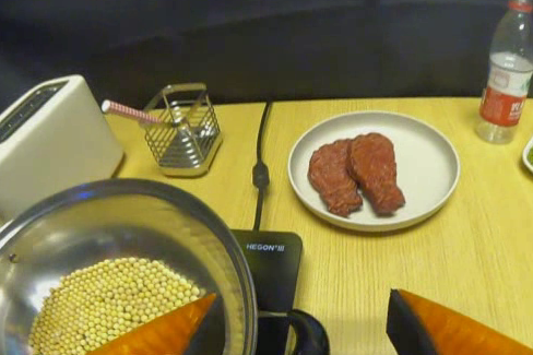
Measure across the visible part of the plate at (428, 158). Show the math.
Physical size ≈ 21.2 cm
Opposite edges: (287, 171), (459, 171)
Size in the image = 459 - 287 = 172 px
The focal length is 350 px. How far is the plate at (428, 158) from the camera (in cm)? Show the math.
Depth = focal length × physical size / size in the image = 350 × 21.2 / 172 = 43.1 cm
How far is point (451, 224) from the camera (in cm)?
35.4
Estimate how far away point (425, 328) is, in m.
0.106
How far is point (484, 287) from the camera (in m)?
0.284
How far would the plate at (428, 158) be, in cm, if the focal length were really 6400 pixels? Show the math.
Depth = focal length × physical size / size in the image = 6400 × 21.2 / 172 = 788.8 cm
